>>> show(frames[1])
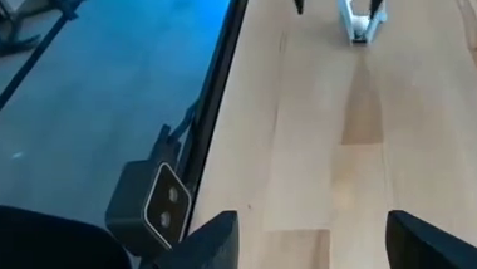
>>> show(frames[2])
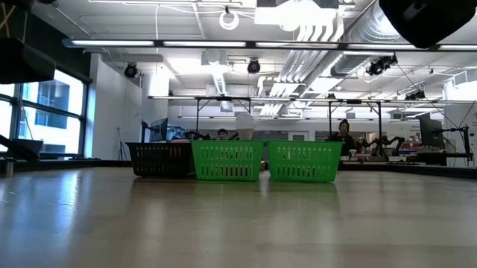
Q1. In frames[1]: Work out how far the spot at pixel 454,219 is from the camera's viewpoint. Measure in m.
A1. Approximately 0.233 metres.

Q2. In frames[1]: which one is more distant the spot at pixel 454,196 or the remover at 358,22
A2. The remover at 358,22.

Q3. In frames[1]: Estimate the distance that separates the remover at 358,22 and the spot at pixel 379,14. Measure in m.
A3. Approximately 0.028 metres.

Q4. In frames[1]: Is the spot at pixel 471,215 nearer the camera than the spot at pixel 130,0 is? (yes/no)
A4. Yes.

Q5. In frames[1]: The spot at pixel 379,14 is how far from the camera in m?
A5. Approximately 0.378 metres.

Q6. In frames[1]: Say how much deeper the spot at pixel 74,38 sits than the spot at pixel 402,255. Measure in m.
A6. Approximately 2.330 metres.

